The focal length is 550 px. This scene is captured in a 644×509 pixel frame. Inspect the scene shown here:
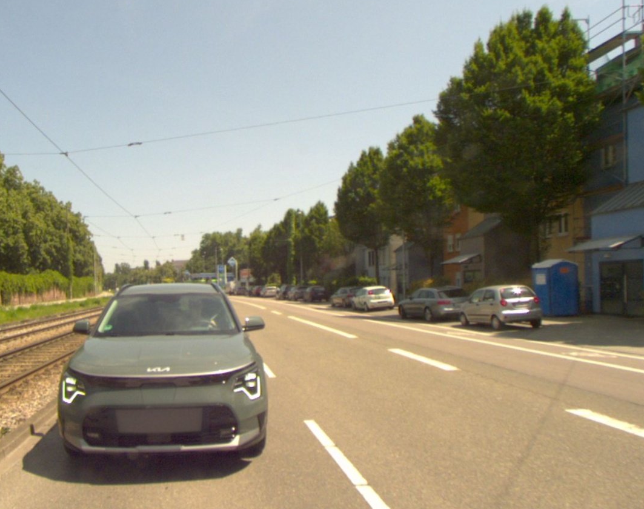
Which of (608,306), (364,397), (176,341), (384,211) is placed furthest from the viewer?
(384,211)

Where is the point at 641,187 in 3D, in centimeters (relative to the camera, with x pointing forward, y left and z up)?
(2463, -1150, 240)

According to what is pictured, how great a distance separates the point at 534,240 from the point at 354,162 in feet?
77.2

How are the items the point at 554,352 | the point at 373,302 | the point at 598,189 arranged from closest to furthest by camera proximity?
the point at 554,352, the point at 598,189, the point at 373,302

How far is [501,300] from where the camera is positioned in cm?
2051

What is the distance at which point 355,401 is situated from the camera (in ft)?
25.6

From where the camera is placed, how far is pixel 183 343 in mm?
6107

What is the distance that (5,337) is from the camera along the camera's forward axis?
17.7 m

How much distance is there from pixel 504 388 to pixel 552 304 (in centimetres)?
1624

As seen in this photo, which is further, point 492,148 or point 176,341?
point 492,148

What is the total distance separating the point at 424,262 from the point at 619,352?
28761 millimetres

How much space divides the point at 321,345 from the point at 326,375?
4.78 meters

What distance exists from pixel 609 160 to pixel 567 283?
24.4ft

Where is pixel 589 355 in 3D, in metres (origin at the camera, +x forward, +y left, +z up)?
(14.47, -5.88, -2.42)

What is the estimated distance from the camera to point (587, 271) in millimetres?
29211

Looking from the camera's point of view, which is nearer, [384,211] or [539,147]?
[539,147]

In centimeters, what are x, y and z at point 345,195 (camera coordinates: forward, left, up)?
(4862, -123, 484)

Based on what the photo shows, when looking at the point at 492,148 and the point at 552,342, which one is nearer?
the point at 552,342

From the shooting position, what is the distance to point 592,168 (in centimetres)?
2899

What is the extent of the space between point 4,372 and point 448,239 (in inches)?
1448

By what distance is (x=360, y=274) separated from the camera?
52445 mm

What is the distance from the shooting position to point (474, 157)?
2670 centimetres

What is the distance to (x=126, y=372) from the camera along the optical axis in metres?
4.26
